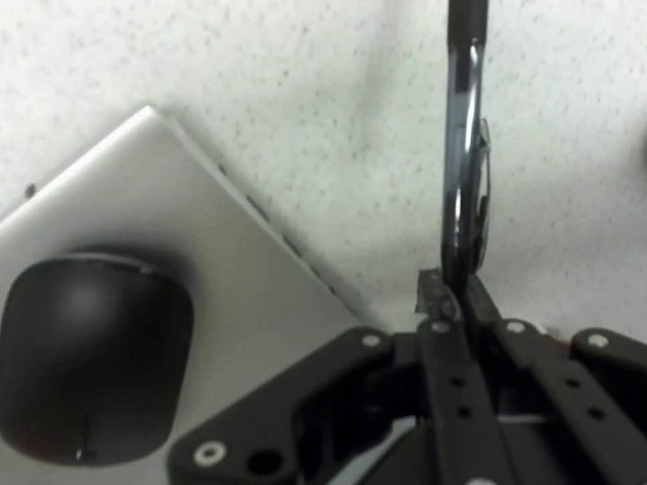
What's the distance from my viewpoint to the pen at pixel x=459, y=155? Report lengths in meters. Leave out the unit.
0.142
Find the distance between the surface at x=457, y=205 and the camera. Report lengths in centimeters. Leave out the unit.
14.5
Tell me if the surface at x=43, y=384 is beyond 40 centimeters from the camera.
no
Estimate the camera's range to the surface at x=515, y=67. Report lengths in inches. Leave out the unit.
7.8
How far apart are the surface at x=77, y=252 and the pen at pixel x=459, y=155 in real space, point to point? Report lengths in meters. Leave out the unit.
0.130
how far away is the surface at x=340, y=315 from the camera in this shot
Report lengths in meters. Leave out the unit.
0.228
